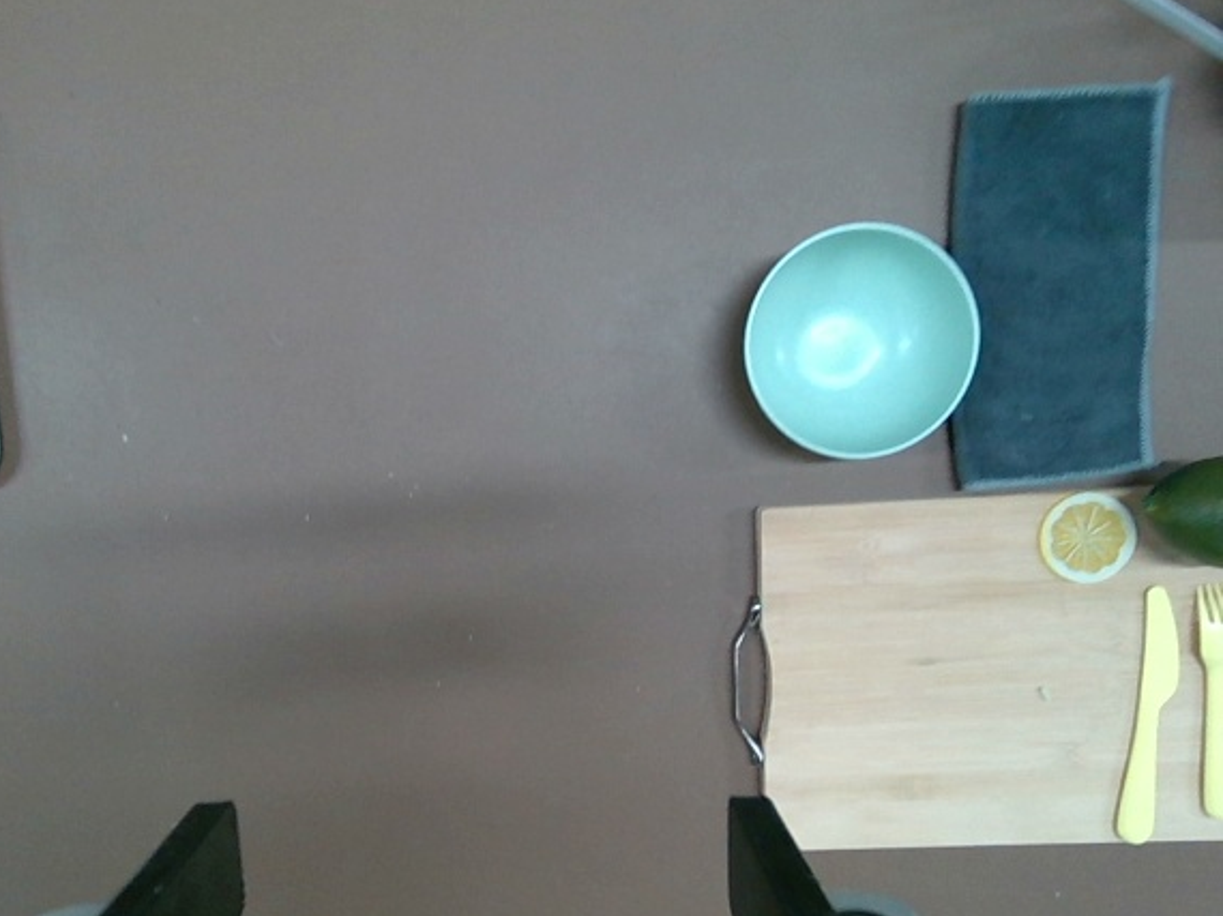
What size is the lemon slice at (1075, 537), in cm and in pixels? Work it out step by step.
Physical size ≈ 6.0 cm
Edge pixels: (1039, 537), (1136, 537)
Size in pixels = 1136 - 1039 = 97 px
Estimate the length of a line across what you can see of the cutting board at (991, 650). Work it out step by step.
Physical size ≈ 23.6 cm
Edge pixels: (988, 497), (995, 844)
Size in pixels = sqrt((995 - 988)^2 + (844 - 497)^2) = 347 px
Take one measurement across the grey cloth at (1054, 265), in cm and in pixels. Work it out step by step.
Physical size ≈ 23.8 cm
Edge pixels: (1046, 482), (1062, 90)
Size in pixels = sqrt((1062 - 1046)^2 + (482 - 90)^2) = 392 px
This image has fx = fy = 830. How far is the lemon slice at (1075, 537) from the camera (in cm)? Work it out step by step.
Depth = focal length * physical size / size in pixels = 830 * 6.0 / 97 = 51.3 cm
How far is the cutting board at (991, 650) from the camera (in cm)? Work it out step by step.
Depth = focal length * physical size / size in pixels = 830 * 23.6 / 347 = 56.4 cm
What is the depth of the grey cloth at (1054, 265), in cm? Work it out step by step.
Depth = focal length * physical size / size in pixels = 830 * 23.8 / 392 = 50.4 cm
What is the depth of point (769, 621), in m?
0.54
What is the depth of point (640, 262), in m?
0.53
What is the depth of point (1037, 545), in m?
0.53
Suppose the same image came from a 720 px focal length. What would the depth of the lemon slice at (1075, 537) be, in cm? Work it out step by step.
Depth = focal length * physical size / size in pixels = 720 * 6.0 / 97 = 44.5 cm
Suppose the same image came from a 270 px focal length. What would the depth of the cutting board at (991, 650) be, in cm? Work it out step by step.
Depth = focal length * physical size / size in pixels = 270 * 23.6 / 347 = 18.4 cm
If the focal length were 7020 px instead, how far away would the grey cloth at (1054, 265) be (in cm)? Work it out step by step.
Depth = focal length * physical size / size in pixels = 7020 * 23.8 / 392 = 426.2 cm
